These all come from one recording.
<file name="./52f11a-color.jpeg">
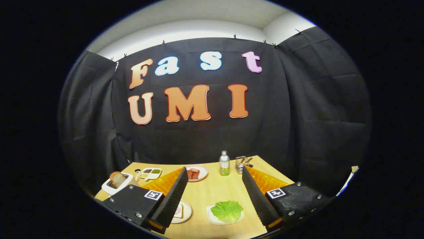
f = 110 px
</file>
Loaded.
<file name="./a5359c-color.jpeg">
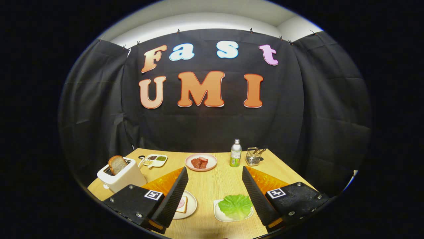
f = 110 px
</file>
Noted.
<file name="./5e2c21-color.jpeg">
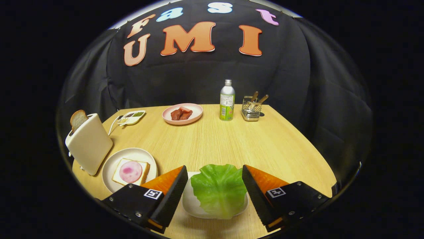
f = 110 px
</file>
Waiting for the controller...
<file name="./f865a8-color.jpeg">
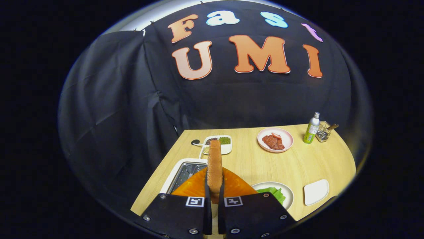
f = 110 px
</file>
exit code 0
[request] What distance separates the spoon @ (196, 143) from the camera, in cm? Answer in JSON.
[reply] {"value_cm": 61.2}
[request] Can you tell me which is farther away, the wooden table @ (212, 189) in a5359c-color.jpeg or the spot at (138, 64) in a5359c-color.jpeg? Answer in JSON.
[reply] {"value": "spot at (138, 64) in a5359c-color.jpeg"}
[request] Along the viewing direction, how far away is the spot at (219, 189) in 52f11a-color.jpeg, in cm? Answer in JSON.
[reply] {"value_cm": 47.0}
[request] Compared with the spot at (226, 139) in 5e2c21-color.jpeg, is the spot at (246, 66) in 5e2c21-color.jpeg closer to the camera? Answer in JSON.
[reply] {"value": false}
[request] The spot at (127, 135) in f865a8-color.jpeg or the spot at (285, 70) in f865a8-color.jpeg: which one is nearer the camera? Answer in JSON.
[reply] {"value": "spot at (285, 70) in f865a8-color.jpeg"}
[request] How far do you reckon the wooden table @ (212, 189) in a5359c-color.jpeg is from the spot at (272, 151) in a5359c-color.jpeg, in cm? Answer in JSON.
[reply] {"value_cm": 69.1}
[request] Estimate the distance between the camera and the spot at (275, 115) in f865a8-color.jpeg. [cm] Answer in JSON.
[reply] {"value_cm": 68.8}
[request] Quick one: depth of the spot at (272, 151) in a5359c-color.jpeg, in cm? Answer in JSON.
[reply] {"value_cm": 85.0}
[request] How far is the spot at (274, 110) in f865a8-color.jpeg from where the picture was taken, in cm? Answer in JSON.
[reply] {"value_cm": 67.4}
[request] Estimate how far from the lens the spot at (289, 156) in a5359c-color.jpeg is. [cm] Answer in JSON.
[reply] {"value_cm": 79.1}
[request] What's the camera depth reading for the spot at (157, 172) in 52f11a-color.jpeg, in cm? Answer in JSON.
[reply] {"value_cm": 59.2}
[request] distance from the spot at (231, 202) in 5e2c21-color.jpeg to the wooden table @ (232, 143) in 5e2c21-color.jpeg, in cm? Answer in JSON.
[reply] {"value_cm": 22.6}
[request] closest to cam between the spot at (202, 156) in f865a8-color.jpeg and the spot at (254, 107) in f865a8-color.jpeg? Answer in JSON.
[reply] {"value": "spot at (202, 156) in f865a8-color.jpeg"}
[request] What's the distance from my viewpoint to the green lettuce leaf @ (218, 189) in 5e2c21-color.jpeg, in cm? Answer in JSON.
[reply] {"value_cm": 17.2}
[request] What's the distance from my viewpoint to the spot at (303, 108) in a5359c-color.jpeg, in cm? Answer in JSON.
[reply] {"value_cm": 70.4}
